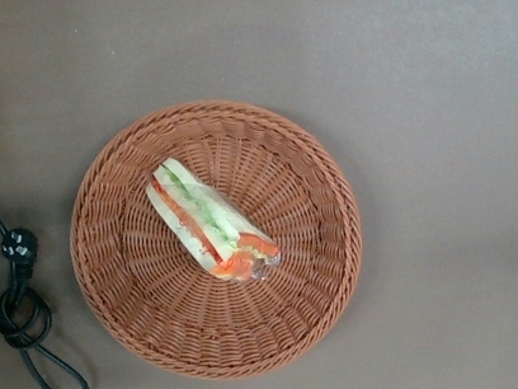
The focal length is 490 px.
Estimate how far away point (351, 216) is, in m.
0.49
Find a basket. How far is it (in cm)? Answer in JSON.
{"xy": [123, 298], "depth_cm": 53.4}
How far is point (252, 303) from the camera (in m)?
0.56
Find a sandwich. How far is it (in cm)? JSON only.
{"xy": [212, 223], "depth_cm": 43.8}
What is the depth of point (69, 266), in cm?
56.0
